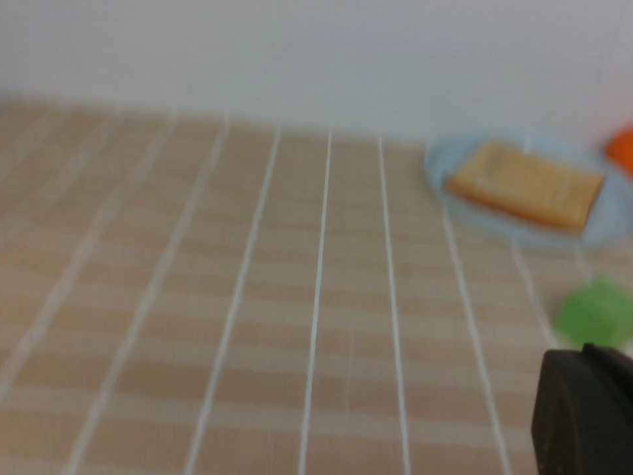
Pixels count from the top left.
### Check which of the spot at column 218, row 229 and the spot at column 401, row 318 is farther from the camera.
the spot at column 218, row 229

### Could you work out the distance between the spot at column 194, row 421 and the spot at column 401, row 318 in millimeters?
127 millimeters

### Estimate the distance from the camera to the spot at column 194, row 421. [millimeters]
271 millimeters

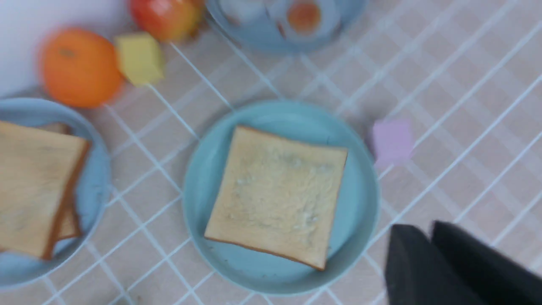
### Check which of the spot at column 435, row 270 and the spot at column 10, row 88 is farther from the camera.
the spot at column 10, row 88

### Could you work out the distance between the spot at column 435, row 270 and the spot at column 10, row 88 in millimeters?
444 millimeters

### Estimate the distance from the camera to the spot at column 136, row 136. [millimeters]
396 millimeters

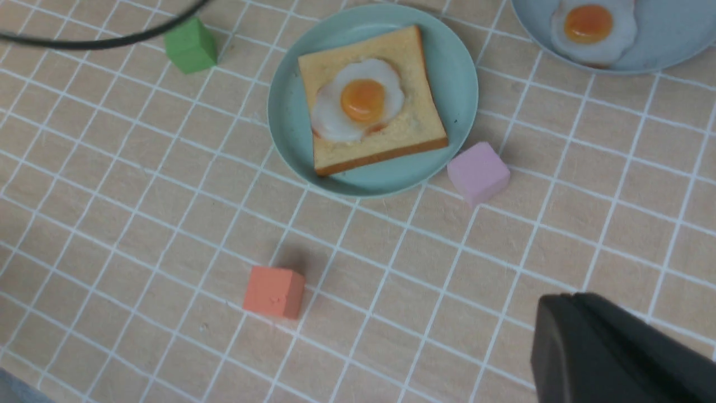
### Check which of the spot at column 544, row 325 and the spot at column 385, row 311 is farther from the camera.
the spot at column 385, row 311

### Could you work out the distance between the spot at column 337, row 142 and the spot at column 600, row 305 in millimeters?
349 millimeters

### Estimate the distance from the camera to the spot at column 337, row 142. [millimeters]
434 millimeters

